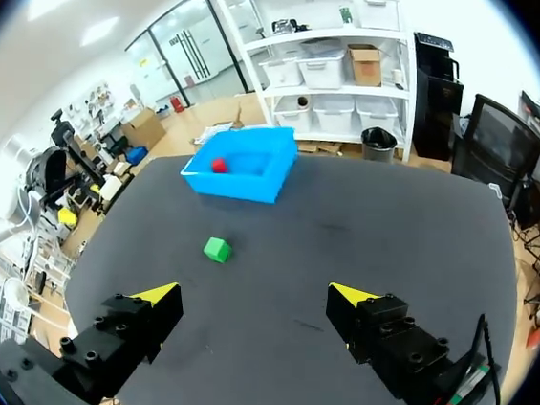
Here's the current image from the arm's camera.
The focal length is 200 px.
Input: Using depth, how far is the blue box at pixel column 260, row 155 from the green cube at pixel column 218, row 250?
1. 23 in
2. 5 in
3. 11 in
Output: 3
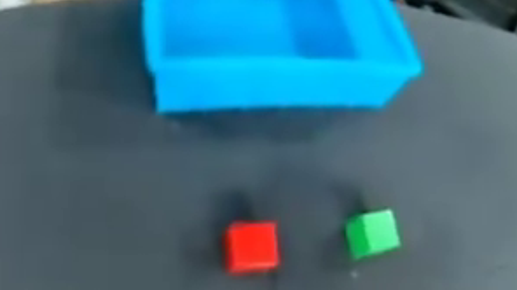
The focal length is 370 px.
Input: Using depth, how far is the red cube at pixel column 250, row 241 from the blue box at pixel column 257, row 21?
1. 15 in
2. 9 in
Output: 2
